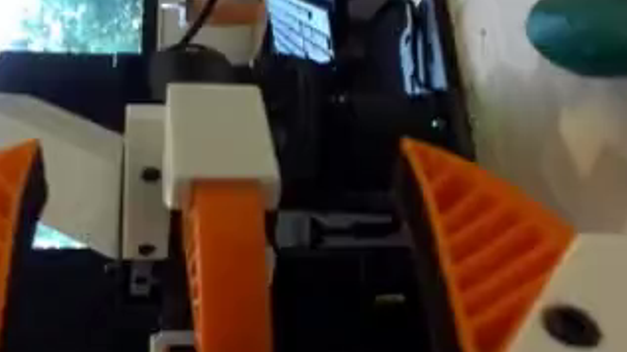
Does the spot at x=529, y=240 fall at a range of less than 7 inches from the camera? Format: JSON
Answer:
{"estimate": true}
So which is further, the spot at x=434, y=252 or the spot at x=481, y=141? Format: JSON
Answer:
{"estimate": "spot at x=481, y=141"}
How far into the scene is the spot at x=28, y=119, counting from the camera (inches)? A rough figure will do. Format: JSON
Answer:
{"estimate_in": 12}
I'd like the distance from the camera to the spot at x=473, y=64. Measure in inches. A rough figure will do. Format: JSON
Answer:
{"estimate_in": 18}
